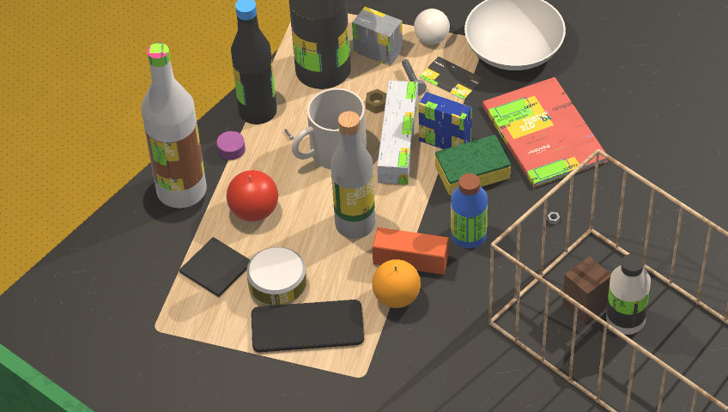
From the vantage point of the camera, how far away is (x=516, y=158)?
291.9 cm

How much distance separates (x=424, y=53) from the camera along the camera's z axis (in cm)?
306.8

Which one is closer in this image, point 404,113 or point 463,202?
point 463,202

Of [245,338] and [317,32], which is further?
[317,32]

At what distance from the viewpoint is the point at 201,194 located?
113.75 inches

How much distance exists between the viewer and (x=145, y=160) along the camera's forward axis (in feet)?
12.70

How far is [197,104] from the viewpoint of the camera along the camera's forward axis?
12.998ft

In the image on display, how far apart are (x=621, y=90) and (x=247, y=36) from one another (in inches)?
23.56

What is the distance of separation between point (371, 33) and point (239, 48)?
0.811 ft

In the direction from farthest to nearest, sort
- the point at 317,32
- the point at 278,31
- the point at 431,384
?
the point at 278,31 > the point at 317,32 > the point at 431,384

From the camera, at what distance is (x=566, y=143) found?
292.5 cm

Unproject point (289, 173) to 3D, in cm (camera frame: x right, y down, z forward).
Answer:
(-11.3, -4.9, 292.0)

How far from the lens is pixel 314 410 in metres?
2.65

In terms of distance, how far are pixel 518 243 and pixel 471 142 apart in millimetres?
294

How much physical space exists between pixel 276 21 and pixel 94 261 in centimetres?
137.7

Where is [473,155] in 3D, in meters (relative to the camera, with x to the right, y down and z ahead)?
(0.164, -0.075, 2.885)

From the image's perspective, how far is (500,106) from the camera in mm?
2977
